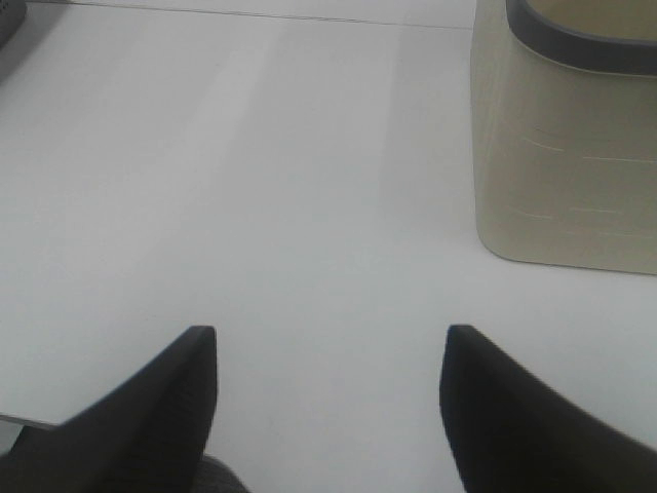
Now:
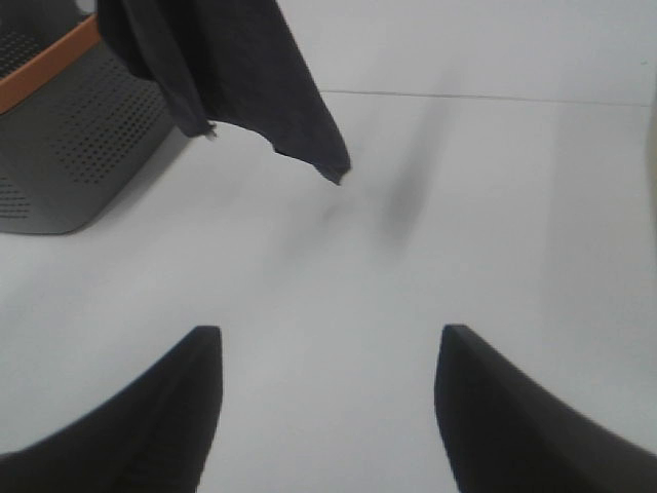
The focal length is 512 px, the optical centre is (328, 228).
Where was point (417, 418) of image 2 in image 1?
[277, 293]
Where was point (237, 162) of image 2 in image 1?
[88, 80]
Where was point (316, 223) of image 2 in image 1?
[177, 136]
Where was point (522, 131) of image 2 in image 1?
[371, 56]
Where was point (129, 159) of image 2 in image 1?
out of view
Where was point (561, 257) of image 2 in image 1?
[401, 158]
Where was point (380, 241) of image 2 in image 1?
[241, 150]
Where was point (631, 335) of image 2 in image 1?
[455, 214]
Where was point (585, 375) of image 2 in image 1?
[418, 246]
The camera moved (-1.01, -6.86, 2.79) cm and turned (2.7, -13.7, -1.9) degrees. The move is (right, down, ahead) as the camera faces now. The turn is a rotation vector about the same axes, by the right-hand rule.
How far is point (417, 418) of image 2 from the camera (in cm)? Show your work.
In image 1: (277, 293)
Lens distortion: small
With the camera's turn undone = (277, 293) rotated by (-2.7, 13.7, 1.9) degrees = (398, 318)
Disparity in y = 318 - 418 = -100 px
Pixels from centre = 318 - 228 = 90 px
Depth = (focal length * move down - pixels from centre * move ahead) / disparity = (512 * (-6.86) - 90 * 2.79) / (-100) = (-3512.32 - 251.1) / (-100) = -3763.42 / (-100) = 37.6 cm
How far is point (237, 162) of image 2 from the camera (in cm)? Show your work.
In image 1: (88, 80)
Lens distortion: small
With the camera's turn undone = (88, 80) rotated by (-2.7, 13.7, 1.9) degrees = (231, 111)
Disparity in y = 111 - 162 = -51 px
Pixels from centre = 111 - 228 = -117 px
Depth = (focal length * move down - pixels from centre * move ahead) / disparity = (512 * (-6.86) - (-117) * 2.79) / (-51) = (-3512.32 - (-326.43)) / (-51) = -3185.89 / (-51) = 62.5 cm
